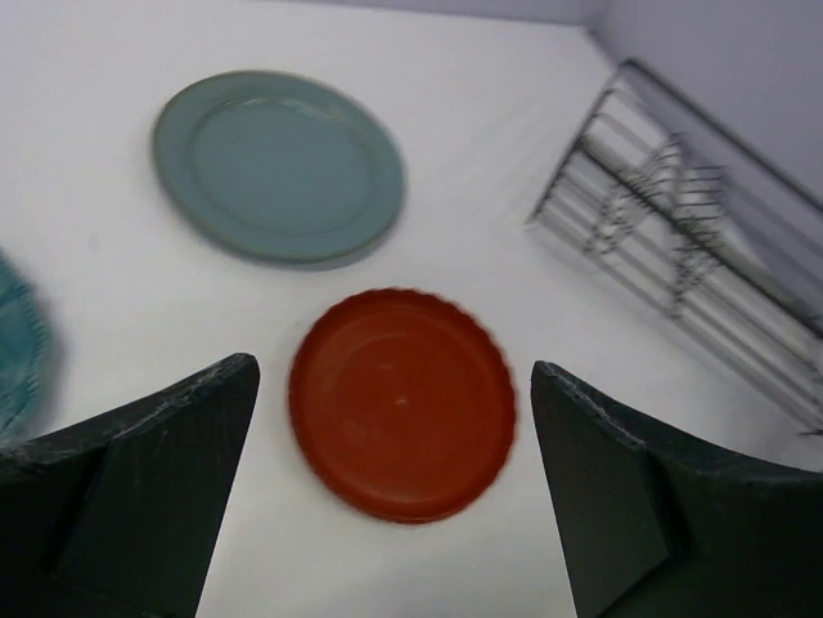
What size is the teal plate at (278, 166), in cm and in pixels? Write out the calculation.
True size ~ 21.2 cm
Edges: (155, 152), (403, 180)
Size in the image = sqrt((403 - 155)**2 + (180 - 152)**2) = 250 px
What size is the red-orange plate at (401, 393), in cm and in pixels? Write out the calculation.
True size ~ 17.3 cm
Edges: (318, 320), (485, 487)
Size in the image = sqrt((485 - 318)**2 + (487 - 320)**2) = 236 px
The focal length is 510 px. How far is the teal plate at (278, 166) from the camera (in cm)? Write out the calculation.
Distance from the camera = focal length * true size / size in the image = 510 * 21.2 / 250 = 43.2 cm
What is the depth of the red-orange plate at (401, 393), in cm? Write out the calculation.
Distance from the camera = focal length * true size / size in the image = 510 * 17.3 / 236 = 37.4 cm
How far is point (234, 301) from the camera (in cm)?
38.2
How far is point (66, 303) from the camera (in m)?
0.34
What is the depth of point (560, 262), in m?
0.52
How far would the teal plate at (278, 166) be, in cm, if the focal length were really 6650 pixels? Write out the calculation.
Distance from the camera = focal length * true size / size in the image = 6650 * 21.2 / 250 = 563.9 cm
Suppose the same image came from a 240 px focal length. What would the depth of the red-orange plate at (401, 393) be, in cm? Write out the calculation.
Distance from the camera = focal length * true size / size in the image = 240 * 17.3 / 236 = 17.6 cm
